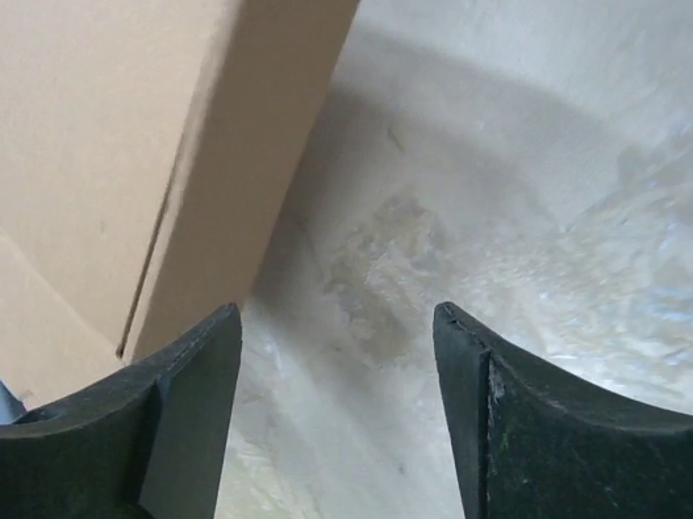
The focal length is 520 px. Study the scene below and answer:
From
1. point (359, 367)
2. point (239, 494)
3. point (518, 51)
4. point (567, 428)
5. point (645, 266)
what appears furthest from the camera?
point (239, 494)

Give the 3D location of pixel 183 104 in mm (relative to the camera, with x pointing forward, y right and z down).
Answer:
(176, -56, -53)

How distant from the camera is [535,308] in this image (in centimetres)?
24.4

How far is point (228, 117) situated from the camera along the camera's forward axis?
182 mm

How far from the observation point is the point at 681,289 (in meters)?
0.212

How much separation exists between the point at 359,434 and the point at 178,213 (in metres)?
0.170

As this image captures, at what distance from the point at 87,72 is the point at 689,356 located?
26.9 cm

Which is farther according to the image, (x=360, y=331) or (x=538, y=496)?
(x=360, y=331)

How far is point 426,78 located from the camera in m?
0.286

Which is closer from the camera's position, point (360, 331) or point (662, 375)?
point (662, 375)

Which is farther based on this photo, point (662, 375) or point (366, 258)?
point (366, 258)

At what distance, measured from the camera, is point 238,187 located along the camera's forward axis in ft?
0.666

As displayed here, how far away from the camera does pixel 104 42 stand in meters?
0.198

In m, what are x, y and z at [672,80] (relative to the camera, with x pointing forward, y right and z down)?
(0.220, 0.139, -0.076)

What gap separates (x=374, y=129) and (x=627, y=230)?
14.6 centimetres

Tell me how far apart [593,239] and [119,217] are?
202 mm

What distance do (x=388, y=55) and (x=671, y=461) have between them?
0.289m

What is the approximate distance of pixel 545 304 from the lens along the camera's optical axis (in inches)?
9.50

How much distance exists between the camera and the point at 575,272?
23.6 cm

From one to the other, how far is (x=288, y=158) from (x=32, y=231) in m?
0.126

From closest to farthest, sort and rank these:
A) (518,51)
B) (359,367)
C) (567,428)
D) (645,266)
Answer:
(567,428) → (645,266) → (518,51) → (359,367)

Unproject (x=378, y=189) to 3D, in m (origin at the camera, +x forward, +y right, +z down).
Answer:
(0.298, 0.018, -0.040)

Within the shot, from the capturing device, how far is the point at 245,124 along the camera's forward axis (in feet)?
0.620
